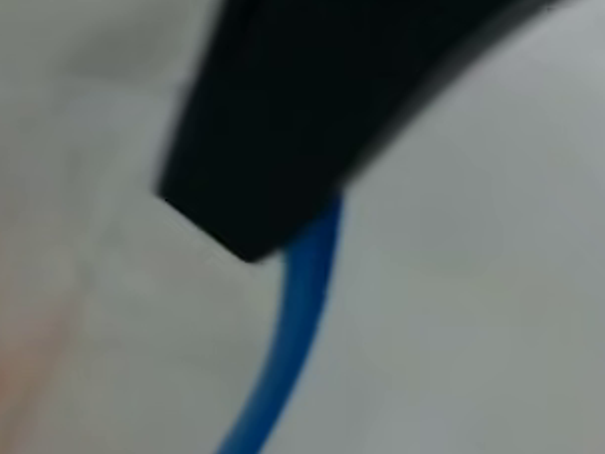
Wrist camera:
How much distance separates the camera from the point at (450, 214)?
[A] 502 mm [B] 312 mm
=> [B]
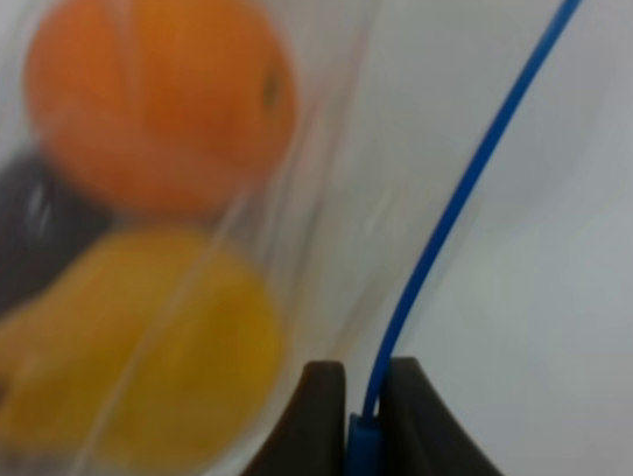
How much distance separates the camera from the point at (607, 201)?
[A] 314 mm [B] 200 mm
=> [B]
